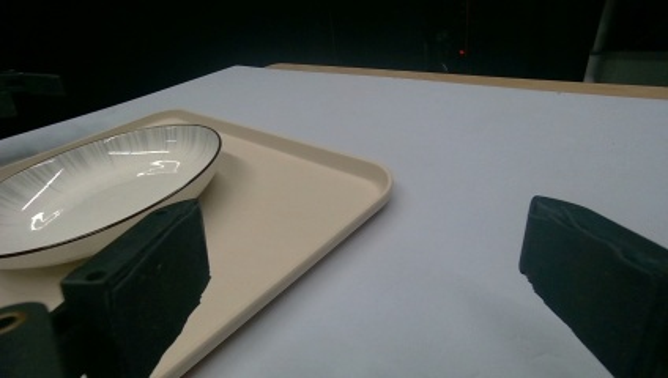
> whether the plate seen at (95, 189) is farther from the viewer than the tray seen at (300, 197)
Yes
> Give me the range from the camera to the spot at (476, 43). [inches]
60.9 inches from the camera.
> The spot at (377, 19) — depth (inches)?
The spot at (377, 19) sits about 57.5 inches away.
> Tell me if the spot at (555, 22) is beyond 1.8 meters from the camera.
No
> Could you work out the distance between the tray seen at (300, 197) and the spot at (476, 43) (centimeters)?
It's about 161.1 centimeters.
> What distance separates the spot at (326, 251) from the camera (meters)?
About 0.183 meters.
